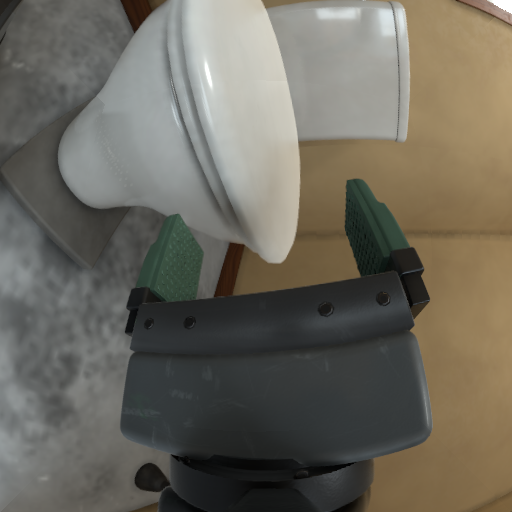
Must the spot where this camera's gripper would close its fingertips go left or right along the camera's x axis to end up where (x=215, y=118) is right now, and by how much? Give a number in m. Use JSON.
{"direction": "left", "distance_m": 0.029}

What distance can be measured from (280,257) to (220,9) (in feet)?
0.834

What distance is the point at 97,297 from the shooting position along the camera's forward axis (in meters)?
0.487

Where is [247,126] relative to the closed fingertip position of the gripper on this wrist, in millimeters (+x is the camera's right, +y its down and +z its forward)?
(-12, -69, 8)

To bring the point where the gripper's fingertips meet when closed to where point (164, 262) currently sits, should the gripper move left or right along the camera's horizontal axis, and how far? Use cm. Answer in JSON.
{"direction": "left", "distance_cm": 5.0}

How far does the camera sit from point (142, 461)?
1.609ft

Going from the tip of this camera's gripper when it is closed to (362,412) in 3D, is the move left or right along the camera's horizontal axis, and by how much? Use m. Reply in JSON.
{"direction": "right", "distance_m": 0.020}

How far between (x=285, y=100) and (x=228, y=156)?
11.05 inches

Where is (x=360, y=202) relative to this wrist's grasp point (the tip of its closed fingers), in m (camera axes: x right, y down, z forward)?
(0.042, -0.003, -0.036)

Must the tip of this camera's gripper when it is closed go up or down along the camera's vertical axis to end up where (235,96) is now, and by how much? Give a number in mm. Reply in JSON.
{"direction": "up", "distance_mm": 80}

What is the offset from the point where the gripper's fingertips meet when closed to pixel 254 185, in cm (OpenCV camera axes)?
(-0.7, -2.9, 2.6)

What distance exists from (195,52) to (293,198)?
0.263 m

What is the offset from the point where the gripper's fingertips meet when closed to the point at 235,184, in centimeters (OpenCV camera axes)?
(-1.9, -2.6, 1.2)

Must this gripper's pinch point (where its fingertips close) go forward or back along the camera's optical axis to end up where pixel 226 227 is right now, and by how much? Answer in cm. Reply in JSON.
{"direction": "forward", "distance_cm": 10.4}

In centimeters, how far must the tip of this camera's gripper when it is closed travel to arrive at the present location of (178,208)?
13.8

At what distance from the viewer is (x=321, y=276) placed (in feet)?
3.475

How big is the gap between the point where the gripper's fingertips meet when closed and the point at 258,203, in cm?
4.3

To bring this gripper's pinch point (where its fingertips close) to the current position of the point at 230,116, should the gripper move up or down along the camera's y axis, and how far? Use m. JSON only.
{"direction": "up", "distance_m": 0.063}

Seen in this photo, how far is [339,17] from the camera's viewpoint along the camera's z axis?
286 mm

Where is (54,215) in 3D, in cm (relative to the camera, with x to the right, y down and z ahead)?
(-42.5, -8.5, 33.0)
